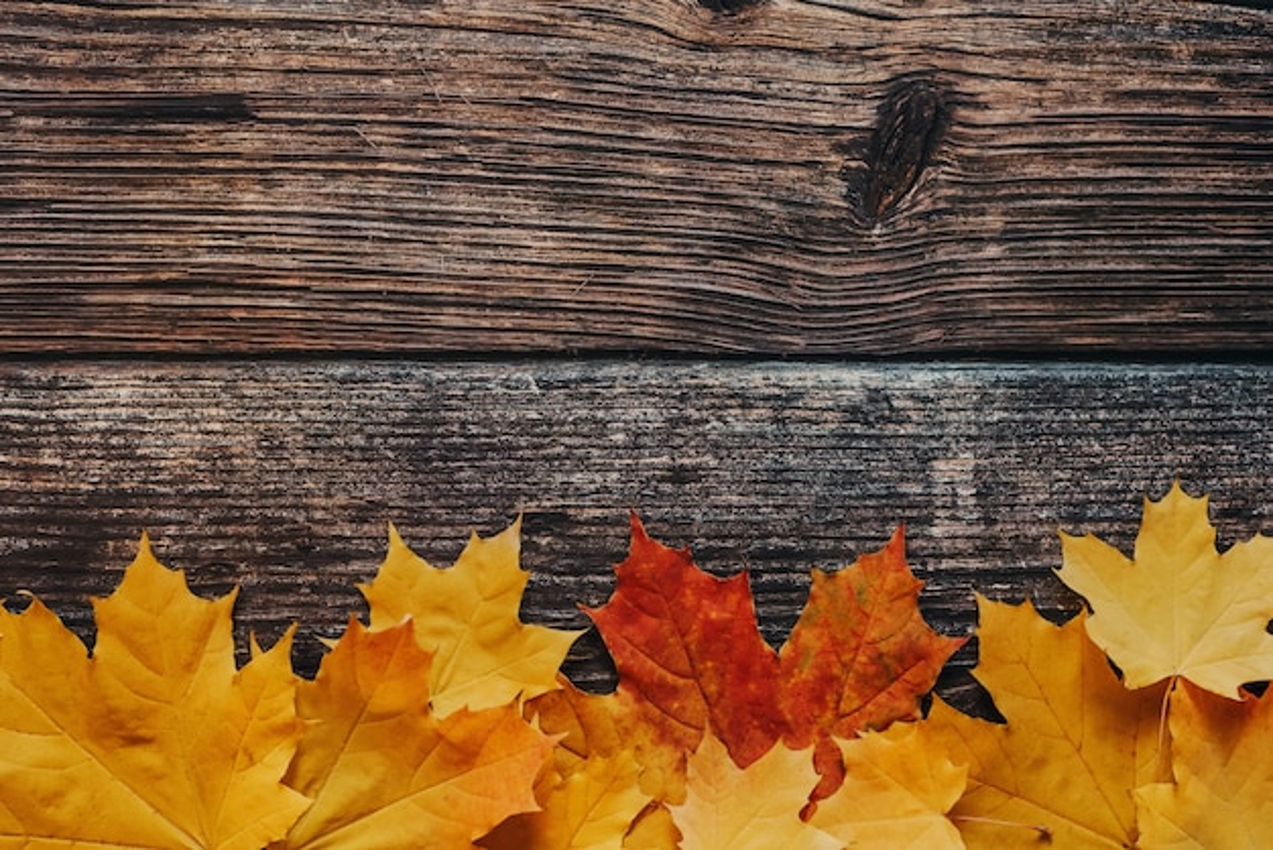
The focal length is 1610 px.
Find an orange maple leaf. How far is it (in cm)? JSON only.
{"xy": [745, 676], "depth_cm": 47.0}
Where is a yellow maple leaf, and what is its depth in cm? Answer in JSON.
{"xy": [470, 623], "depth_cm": 46.9}
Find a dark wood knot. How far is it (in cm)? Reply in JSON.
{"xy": [899, 147], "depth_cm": 50.9}
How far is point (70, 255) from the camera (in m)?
0.498
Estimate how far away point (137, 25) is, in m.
0.498
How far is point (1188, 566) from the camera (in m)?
0.477
